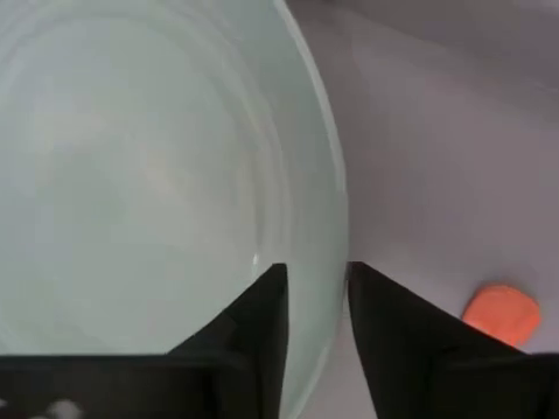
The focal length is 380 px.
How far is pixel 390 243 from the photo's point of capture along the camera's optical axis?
134 mm

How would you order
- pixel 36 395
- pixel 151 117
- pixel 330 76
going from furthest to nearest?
pixel 151 117 → pixel 330 76 → pixel 36 395

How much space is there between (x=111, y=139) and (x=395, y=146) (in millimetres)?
118

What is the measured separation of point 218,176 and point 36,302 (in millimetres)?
124

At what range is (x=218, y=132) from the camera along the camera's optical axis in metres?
0.152

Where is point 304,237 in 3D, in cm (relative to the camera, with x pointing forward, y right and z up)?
(14.7, 0.9, -1.1)

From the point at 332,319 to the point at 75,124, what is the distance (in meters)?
0.139

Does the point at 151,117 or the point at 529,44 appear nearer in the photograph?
the point at 529,44

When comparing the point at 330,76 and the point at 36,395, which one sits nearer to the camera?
the point at 36,395

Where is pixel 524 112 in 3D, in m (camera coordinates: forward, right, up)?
(0.115, 0.075, 0.030)

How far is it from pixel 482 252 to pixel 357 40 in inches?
3.28

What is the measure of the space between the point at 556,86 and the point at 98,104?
0.169 meters

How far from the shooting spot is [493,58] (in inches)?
4.60

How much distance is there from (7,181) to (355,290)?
18.1cm

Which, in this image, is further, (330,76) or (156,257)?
(156,257)

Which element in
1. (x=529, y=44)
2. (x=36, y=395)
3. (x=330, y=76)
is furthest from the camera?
(x=330, y=76)

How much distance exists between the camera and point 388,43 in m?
0.127

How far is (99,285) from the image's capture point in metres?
0.180

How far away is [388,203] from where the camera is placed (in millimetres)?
133

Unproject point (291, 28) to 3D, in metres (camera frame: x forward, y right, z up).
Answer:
(0.135, 0.004, 0.065)

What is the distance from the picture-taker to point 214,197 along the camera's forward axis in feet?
0.516

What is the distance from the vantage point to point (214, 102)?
0.495 feet

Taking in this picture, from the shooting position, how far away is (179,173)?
15.9 cm
